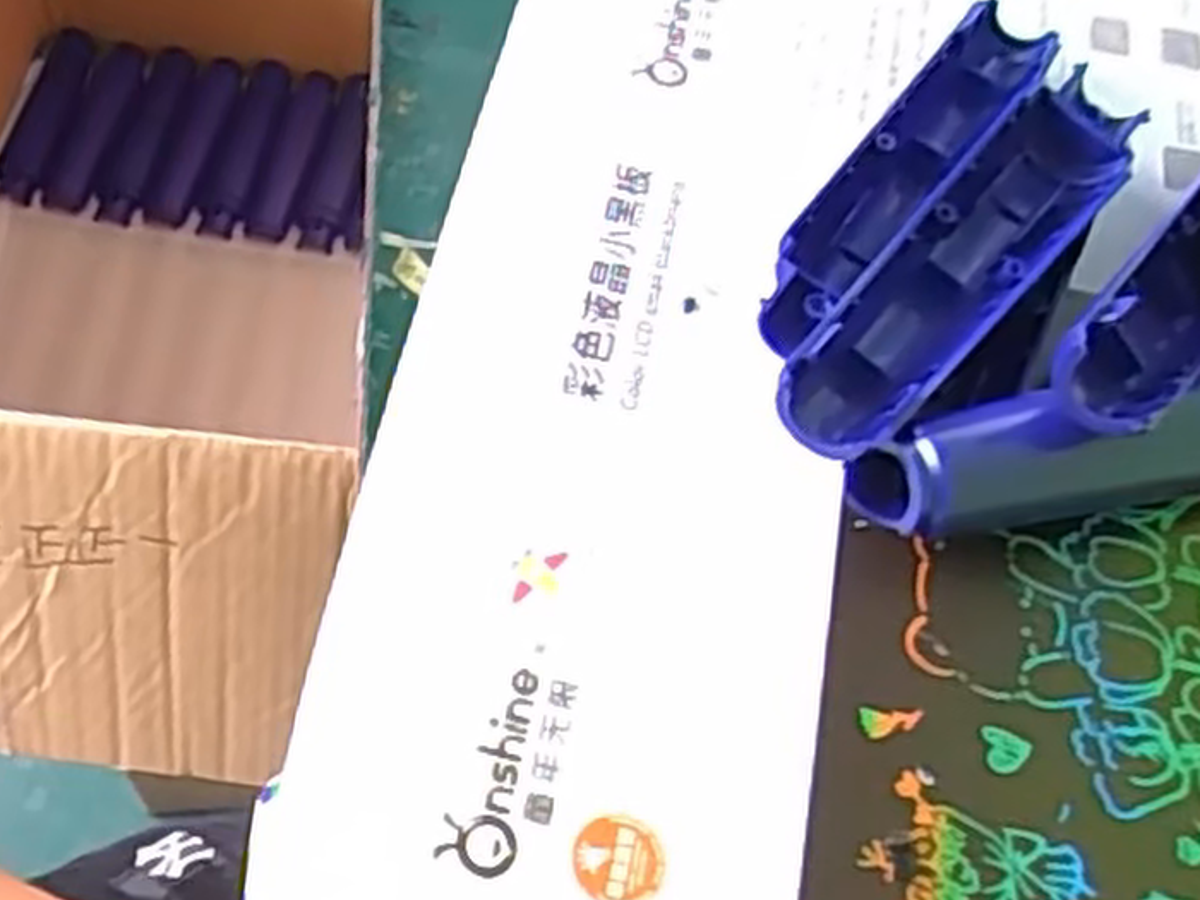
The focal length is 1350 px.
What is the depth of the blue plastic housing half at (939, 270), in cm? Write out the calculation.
Opposite edges: (1100, 111), (797, 444)
Physical span ≈ 13.2 cm
Span in pixels = √((1100 - 797)² + (444 - 111)²) = 450 px
Depth = focal length · physical span / span in pixels = 1350 · 13.2 / 450 = 39.6 cm
